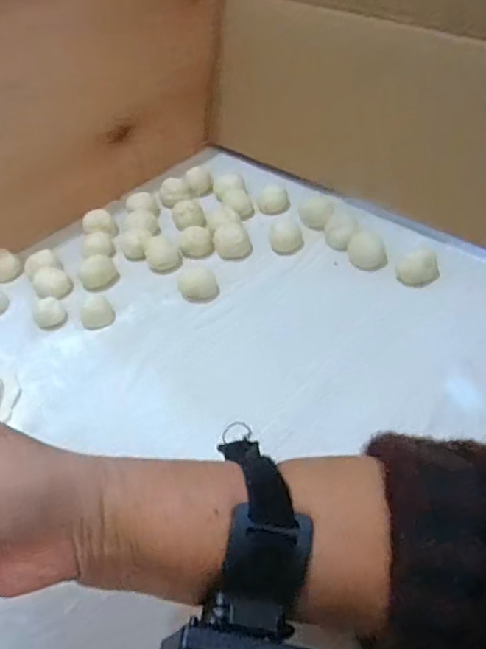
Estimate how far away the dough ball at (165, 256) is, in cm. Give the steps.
Edge pixels: (162, 235), (162, 274)
Actual span ≈ 3.5 cm
Apparent span = 274 - 235 = 39 px
Focal length ≈ 570 px
Depth = focal length * actual span / apparent span = 570 * 3.5 / 39 = 51.2 cm
